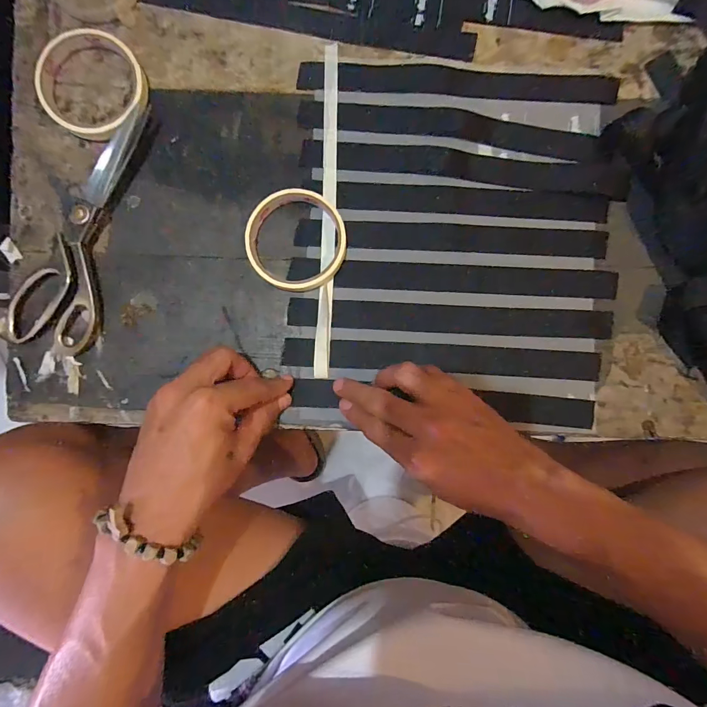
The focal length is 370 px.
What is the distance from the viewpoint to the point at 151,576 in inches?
8.85

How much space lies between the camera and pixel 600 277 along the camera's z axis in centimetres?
33.1

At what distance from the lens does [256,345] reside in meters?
0.328

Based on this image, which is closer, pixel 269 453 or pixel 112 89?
pixel 112 89

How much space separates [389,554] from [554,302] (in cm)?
36.2

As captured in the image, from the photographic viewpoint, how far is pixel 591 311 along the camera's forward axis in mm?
329

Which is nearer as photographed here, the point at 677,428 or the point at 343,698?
the point at 343,698

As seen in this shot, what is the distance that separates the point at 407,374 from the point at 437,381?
2.2 centimetres

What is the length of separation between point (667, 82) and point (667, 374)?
0.264 metres

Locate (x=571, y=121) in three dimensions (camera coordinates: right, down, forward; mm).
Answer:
(198, -211, 335)

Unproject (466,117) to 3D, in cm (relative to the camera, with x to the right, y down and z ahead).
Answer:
(10.5, -21.8, 34.2)

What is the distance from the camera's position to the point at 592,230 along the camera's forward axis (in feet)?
1.097

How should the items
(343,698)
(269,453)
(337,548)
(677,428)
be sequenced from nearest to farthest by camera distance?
(343,698)
(677,428)
(337,548)
(269,453)

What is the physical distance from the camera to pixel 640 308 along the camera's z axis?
329 mm

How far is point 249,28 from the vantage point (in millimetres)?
340

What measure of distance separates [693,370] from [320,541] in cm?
42.6

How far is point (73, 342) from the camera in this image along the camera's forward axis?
1.071 ft

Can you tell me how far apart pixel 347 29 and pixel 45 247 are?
13.34 inches

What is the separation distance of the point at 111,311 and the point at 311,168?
22.2cm

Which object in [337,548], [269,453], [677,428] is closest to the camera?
[677,428]

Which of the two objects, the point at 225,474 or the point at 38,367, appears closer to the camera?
the point at 225,474

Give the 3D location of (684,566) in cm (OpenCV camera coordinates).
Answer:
(20.7, 13.3, 23.1)

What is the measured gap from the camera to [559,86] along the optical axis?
1.115 ft
